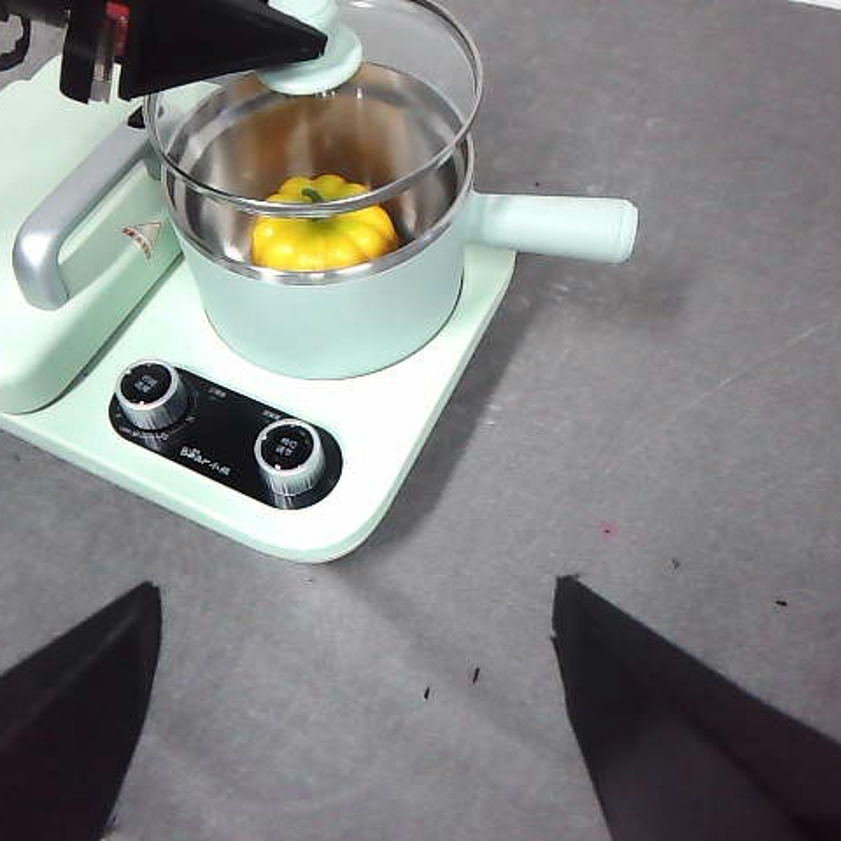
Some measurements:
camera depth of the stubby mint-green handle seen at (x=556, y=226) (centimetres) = 39.7
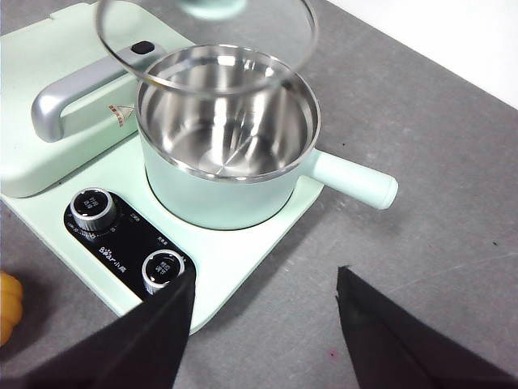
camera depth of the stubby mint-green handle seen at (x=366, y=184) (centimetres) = 31.8
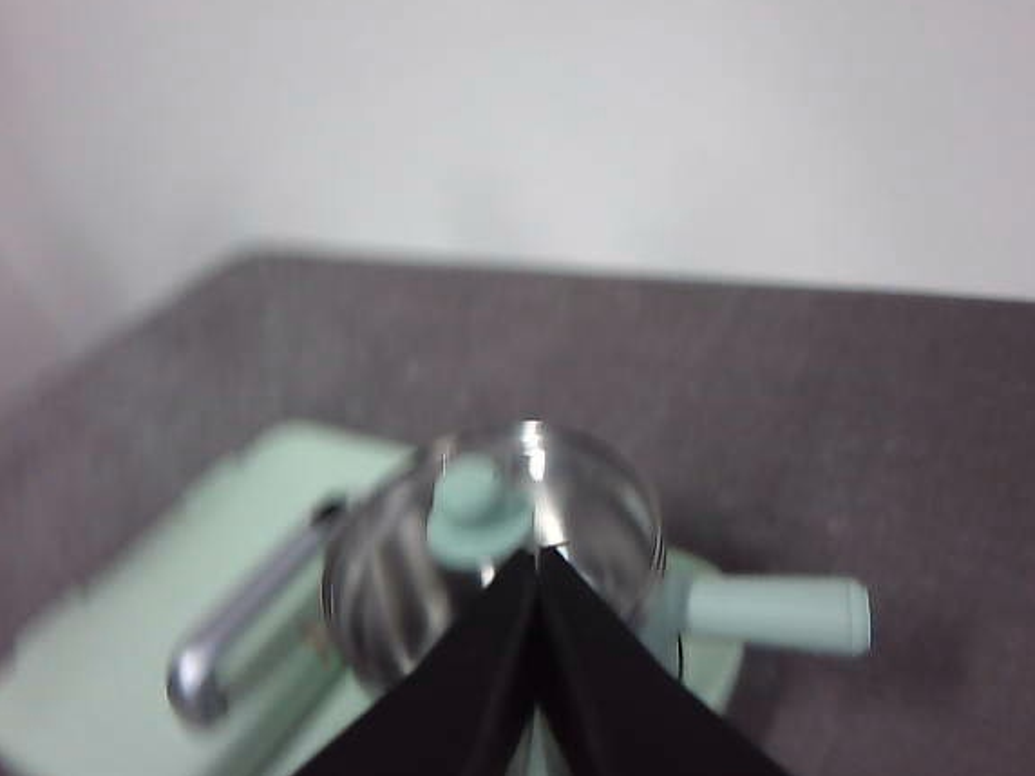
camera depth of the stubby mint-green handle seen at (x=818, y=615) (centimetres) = 33.9
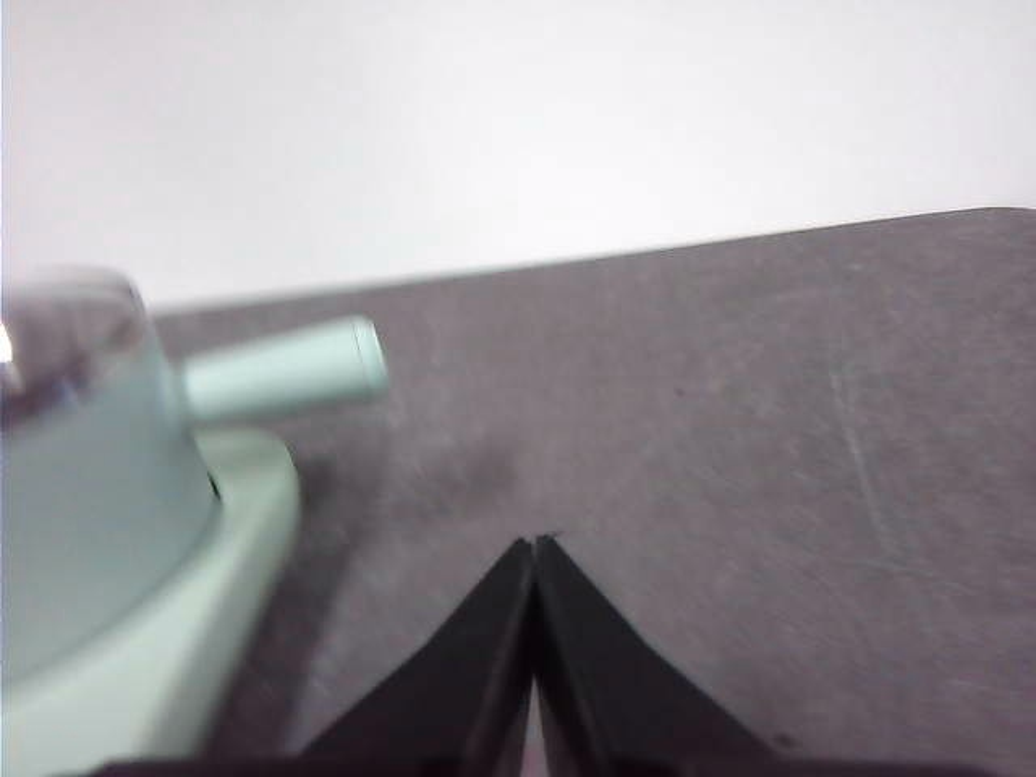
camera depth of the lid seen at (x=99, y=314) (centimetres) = 30.2
